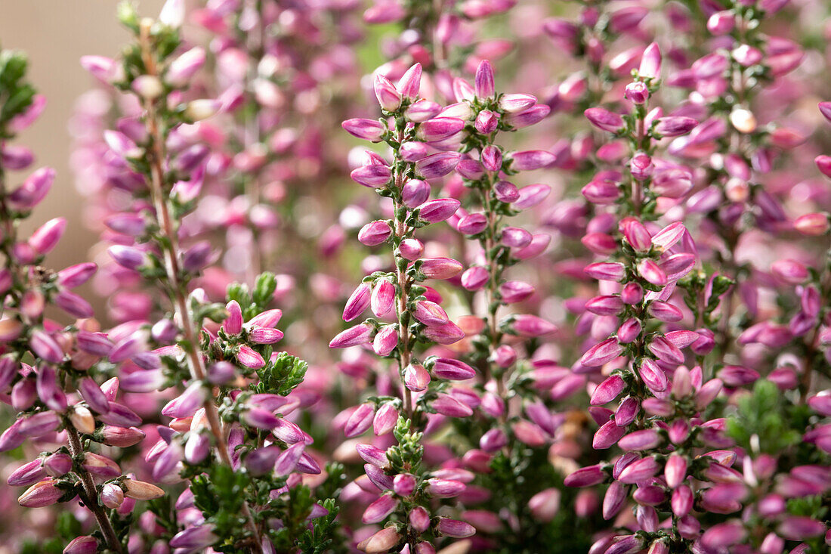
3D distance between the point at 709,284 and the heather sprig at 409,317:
3.3 cm
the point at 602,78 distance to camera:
12.0 cm
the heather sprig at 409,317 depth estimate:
9.7 cm
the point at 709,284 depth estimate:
10.4 cm
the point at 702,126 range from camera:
11.1 cm
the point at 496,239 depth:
10.2 cm
